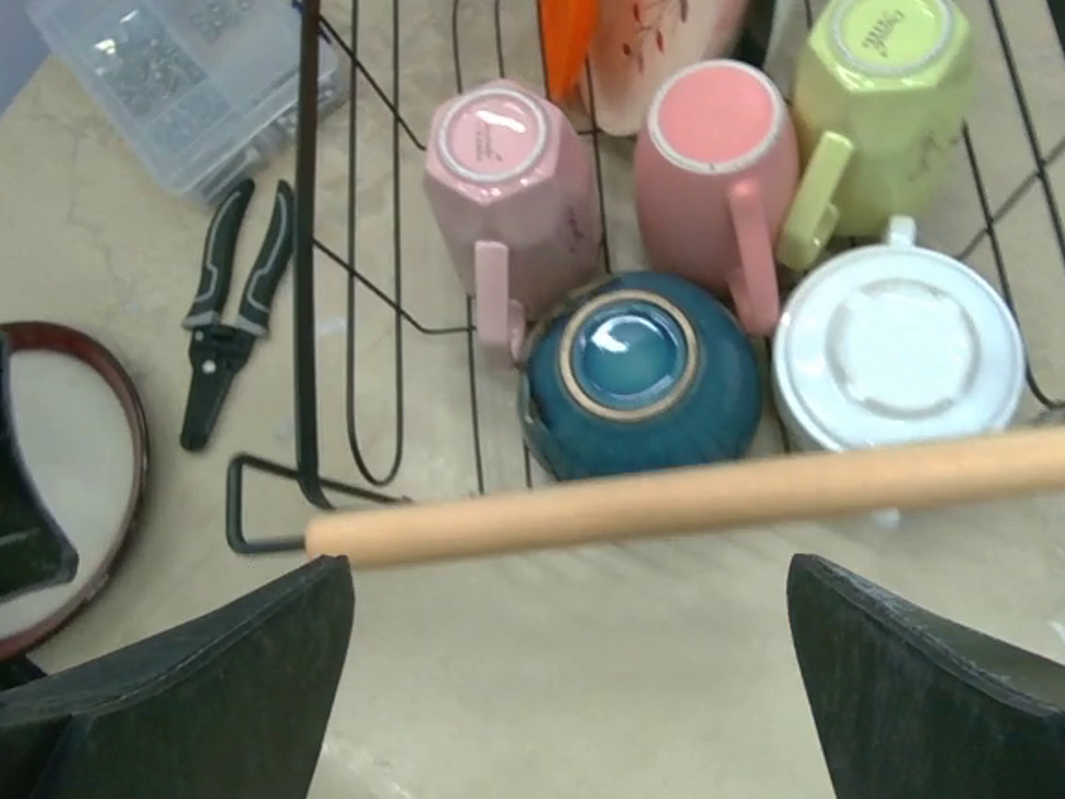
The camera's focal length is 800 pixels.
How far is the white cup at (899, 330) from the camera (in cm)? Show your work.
True size ≈ 10.4 cm
Edge pixels: (773, 344), (1013, 318)
Size in pixels = √((1013 - 773)² + (344 - 318)²) = 241 px
Distance = focal length × true size / size in pixels = 800 × 10.4 / 241 = 34.5 cm
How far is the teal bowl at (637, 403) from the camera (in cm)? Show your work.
True size ≈ 10.8 cm
Edge pixels: (520, 387), (753, 356)
Size in pixels = √((753 - 520)² + (387 - 356)²) = 235 px
Distance = focal length × true size / size in pixels = 800 × 10.8 / 235 = 36.8 cm
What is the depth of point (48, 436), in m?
0.48
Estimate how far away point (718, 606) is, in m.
0.40
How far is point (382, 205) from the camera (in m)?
0.50
